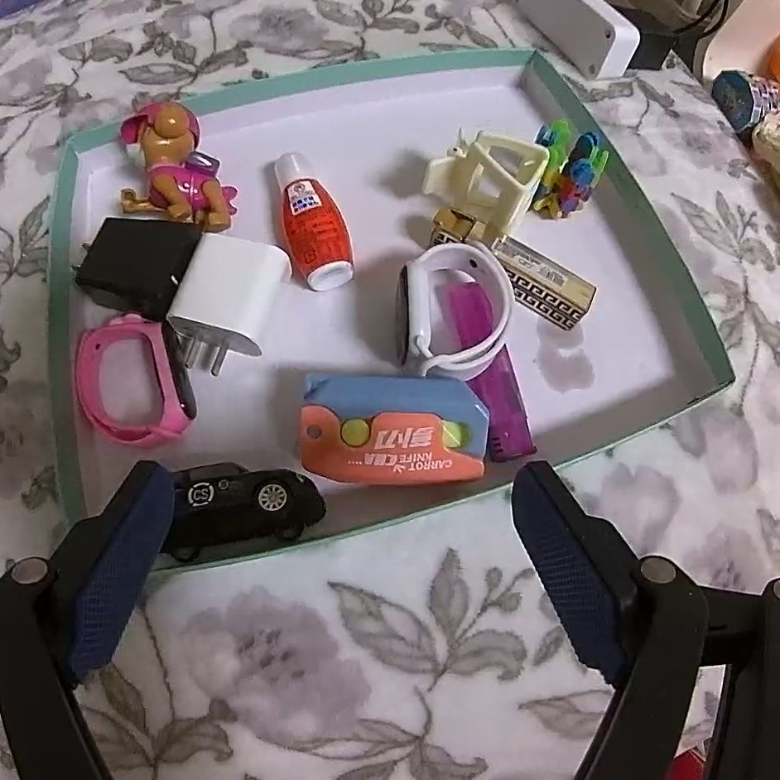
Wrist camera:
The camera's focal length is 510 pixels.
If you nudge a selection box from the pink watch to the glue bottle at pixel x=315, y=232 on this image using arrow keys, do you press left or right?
right

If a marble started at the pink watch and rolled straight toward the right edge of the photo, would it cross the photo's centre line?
yes

